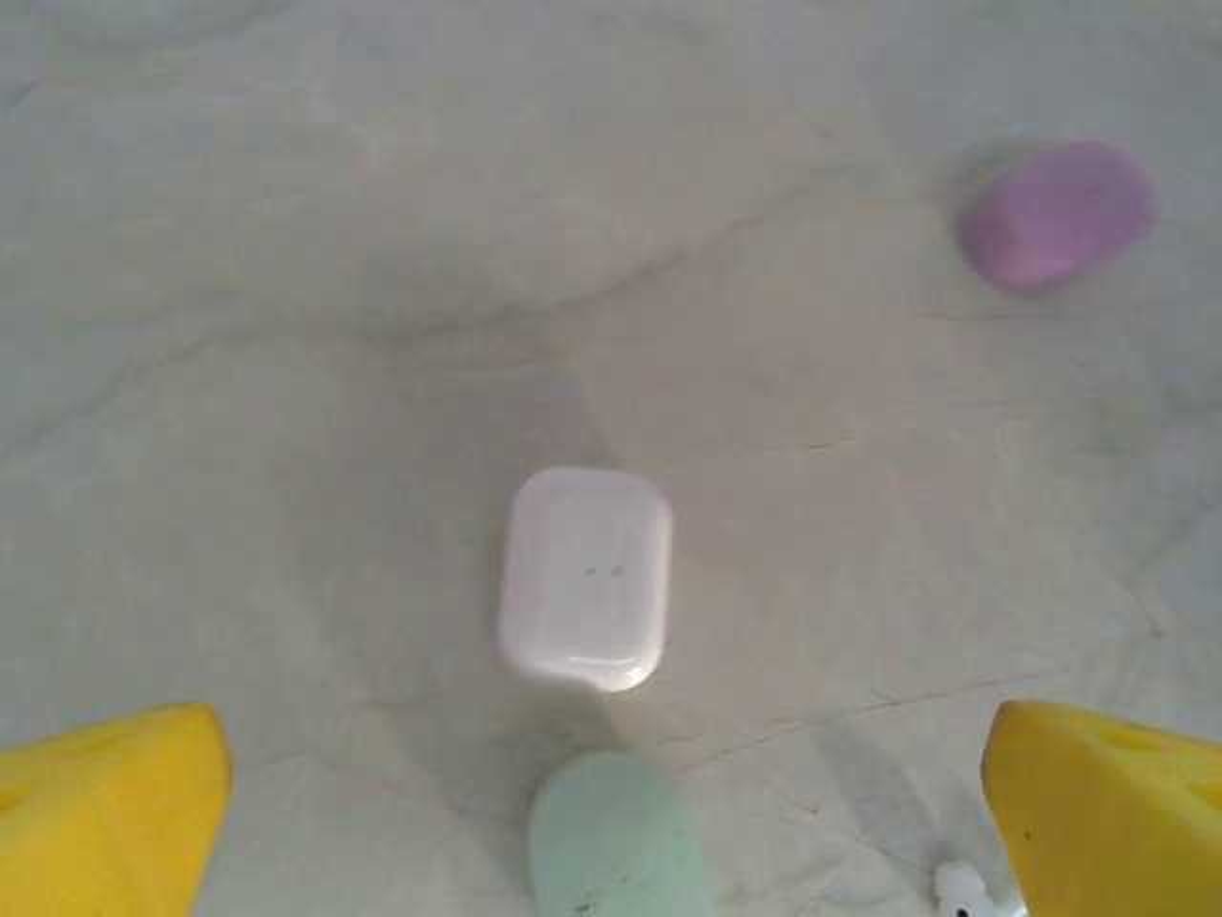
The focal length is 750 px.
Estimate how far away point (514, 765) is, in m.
0.203
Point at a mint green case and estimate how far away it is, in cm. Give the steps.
Pixel: (615, 841)
Edges: (527, 833), (694, 833)
Span in pixels = 694 − 527 = 167 px
True span ≈ 4.1 cm
Distance from the camera = focal length × true span / span in pixels = 750 × 4.1 / 167 = 18.4 cm
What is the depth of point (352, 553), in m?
0.209
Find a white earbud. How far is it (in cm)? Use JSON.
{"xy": [965, 889], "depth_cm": 20.9}
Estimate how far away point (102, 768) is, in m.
0.071
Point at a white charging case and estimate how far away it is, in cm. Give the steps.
Pixel: (585, 577)
Edges: (575, 681), (598, 469)
Span in pixels = √((598 − 575)² + (681 − 469)²) = 213 px
True span ≈ 5.7 cm
Distance from the camera = focal length × true span / span in pixels = 750 × 5.7 / 213 = 20.1 cm
